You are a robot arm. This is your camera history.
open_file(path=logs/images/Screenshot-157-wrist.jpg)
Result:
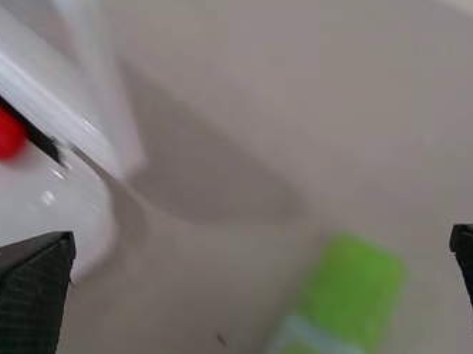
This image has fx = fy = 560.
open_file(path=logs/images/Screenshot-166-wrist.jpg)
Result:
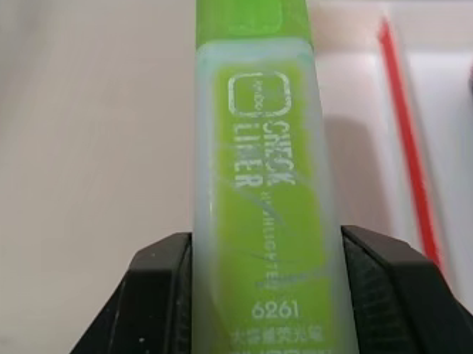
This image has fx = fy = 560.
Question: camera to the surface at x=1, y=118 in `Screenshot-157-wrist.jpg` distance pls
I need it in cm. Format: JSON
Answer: {"estimate_cm": 20.3}

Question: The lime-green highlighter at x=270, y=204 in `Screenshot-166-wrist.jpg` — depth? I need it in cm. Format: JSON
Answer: {"estimate_cm": 9.1}

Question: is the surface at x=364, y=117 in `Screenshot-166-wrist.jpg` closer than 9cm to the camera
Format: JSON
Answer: {"estimate": false}

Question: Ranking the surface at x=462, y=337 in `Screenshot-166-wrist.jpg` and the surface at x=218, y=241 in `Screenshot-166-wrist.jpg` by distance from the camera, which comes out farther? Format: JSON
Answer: {"estimate": "surface at x=218, y=241 in `Screenshot-166-wrist.jpg`"}

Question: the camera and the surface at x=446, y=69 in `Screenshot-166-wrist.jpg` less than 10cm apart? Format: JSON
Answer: {"estimate": false}

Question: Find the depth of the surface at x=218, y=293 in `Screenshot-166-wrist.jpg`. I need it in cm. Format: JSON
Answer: {"estimate_cm": 8.4}

